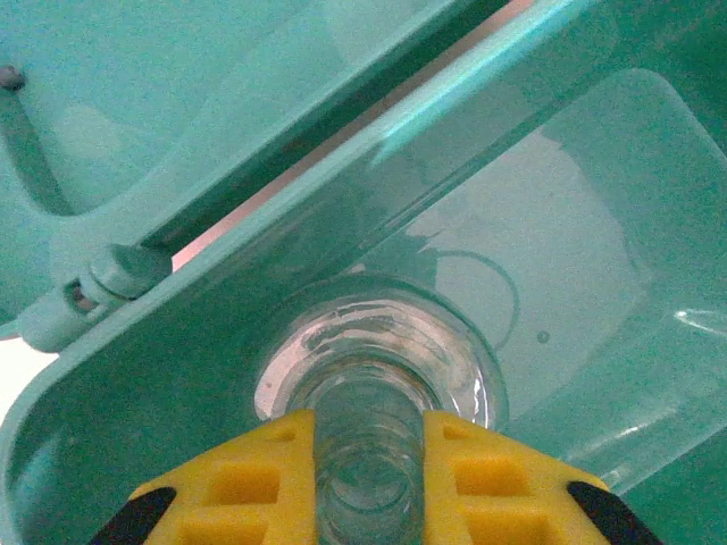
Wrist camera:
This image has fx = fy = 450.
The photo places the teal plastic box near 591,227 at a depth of 182 mm.
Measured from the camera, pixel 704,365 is 180 mm away.
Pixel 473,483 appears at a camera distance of 64 mm.
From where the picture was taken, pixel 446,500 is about 63 mm away.
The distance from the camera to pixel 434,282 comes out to 187 mm.
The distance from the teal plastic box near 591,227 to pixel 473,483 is 149 mm.
